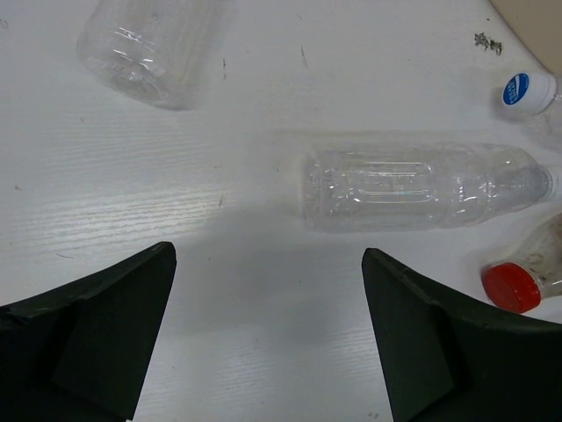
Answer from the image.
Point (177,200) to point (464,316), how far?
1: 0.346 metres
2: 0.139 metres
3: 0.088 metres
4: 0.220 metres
4
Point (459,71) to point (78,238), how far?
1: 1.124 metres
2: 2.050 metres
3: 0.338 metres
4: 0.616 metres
3
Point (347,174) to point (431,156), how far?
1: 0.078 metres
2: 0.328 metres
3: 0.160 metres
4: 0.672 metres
1
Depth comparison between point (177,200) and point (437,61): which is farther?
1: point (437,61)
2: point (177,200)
1
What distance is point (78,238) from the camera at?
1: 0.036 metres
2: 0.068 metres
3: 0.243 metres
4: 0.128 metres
3
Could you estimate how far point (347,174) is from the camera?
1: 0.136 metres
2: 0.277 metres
2
